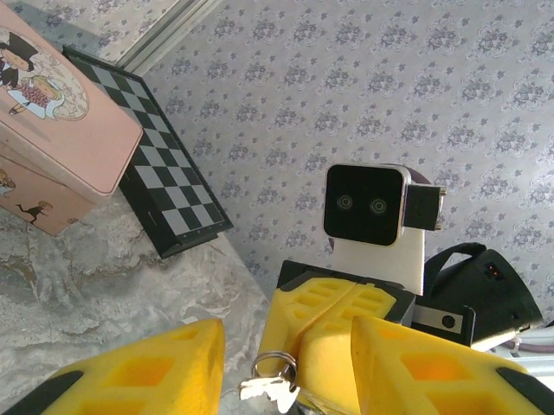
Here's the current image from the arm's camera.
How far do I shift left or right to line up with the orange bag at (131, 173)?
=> orange bag not visible
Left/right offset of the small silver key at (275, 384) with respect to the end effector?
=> left 0.3 centimetres
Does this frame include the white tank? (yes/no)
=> no
